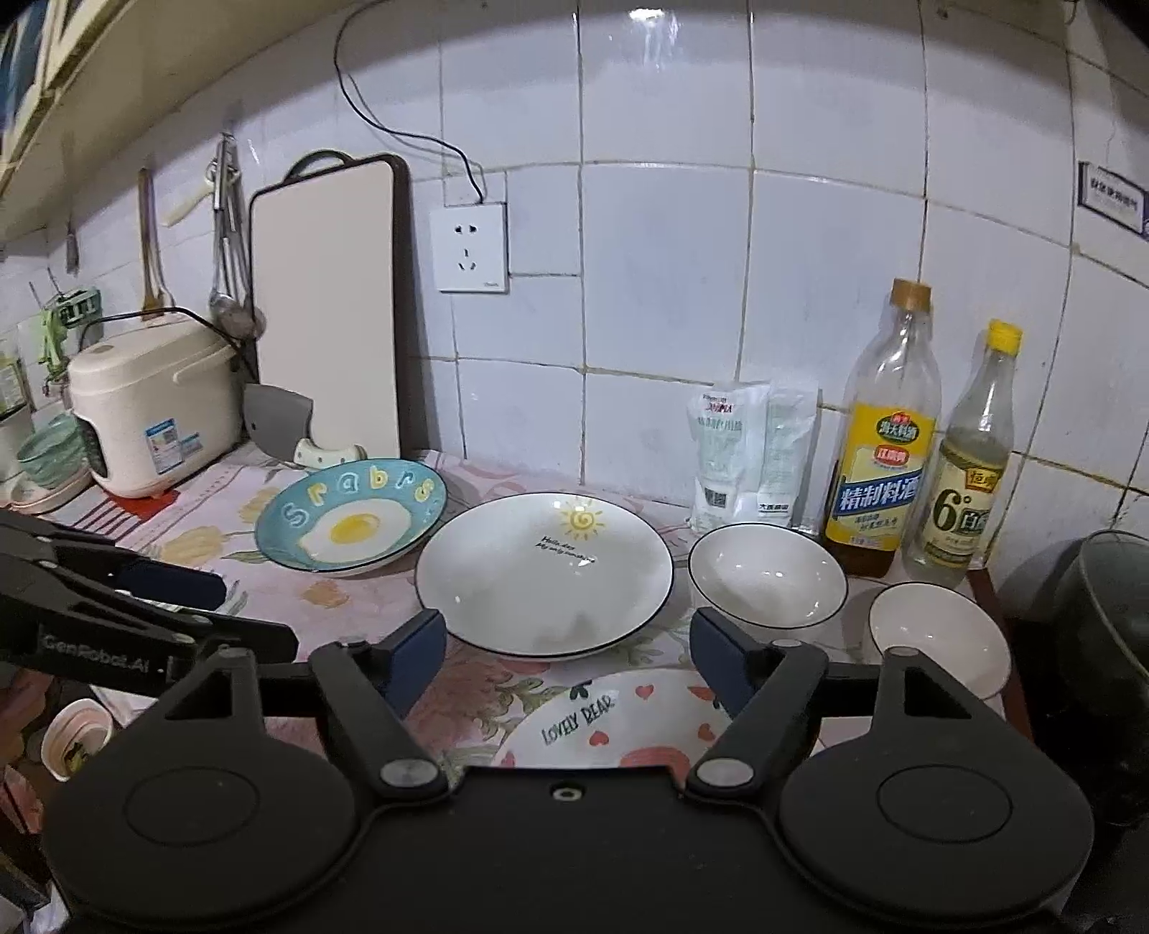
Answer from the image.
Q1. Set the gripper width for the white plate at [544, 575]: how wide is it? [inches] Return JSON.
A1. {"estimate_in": 7.8}

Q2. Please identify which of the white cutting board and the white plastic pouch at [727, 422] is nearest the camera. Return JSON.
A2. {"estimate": "white plastic pouch"}

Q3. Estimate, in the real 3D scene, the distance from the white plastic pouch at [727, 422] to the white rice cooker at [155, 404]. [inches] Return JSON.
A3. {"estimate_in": 26.6}

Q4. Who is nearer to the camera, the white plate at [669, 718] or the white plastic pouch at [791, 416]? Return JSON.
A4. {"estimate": "white plate"}

